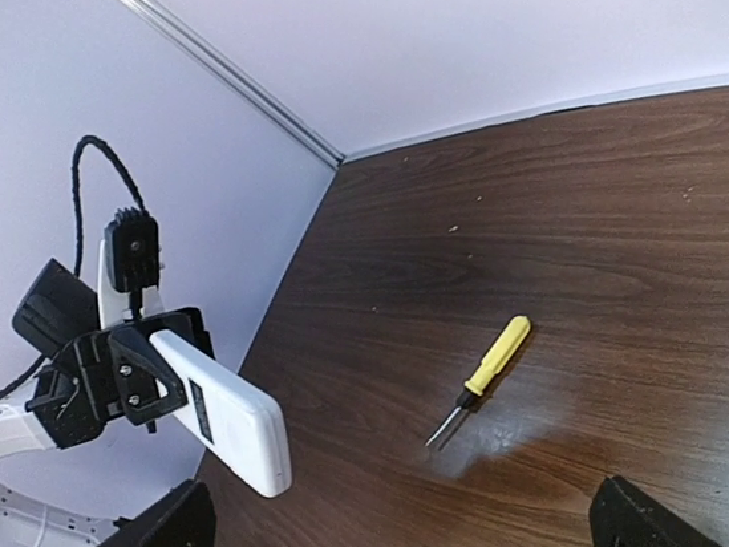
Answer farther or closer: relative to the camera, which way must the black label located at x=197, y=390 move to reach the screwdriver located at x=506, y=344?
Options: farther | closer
farther
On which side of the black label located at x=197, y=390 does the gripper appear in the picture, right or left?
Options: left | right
right
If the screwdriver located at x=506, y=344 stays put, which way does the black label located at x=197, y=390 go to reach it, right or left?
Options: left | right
right
